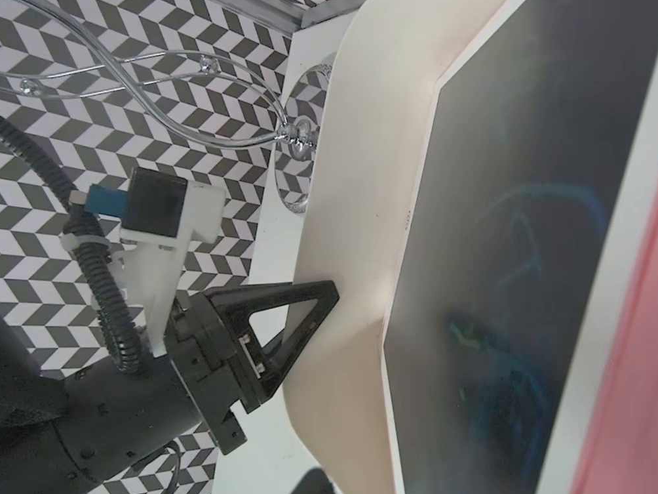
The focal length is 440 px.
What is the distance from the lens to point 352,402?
0.294 metres

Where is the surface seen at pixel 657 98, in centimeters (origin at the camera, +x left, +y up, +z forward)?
(-4.6, 2.0, 5.5)

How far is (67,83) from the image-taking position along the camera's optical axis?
1.823 feet

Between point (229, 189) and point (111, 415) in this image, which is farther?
point (229, 189)

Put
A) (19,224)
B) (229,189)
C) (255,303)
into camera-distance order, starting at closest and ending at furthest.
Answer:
(255,303)
(19,224)
(229,189)

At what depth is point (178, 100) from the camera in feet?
2.015

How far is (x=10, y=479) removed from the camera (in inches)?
9.71

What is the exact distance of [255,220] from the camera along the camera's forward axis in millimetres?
698

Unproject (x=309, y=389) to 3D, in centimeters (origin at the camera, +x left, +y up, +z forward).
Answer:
(1.0, -8.6, 29.5)

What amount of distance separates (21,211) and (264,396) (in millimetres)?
440

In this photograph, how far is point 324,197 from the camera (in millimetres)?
300

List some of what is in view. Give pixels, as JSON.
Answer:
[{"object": "pink-backed writing tablet", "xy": [538, 239]}]

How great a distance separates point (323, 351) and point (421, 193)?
122mm

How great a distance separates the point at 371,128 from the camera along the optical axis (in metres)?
0.297

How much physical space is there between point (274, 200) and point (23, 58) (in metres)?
0.298

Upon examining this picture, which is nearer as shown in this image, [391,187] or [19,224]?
[391,187]

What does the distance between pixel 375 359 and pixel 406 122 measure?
0.514 ft

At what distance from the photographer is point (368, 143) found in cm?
29.9
